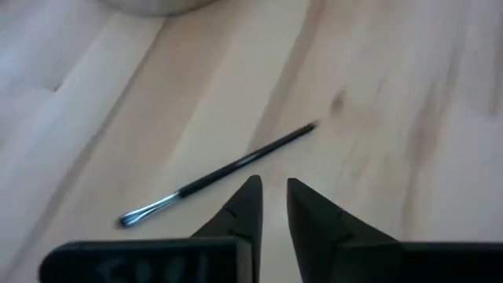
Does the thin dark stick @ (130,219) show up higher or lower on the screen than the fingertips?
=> In the picture, the thin dark stick @ (130,219) appears lower than the fingertips.
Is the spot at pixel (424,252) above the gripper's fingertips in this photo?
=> No.
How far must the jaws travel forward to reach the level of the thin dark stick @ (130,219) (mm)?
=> The approach-axis offset between the TCP and the thin dark stick @ (130,219) is 21 mm.
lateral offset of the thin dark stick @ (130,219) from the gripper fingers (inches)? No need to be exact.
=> The left/right displacement of the thin dark stick @ (130,219) relative to the tool tip is 3 in to the left.
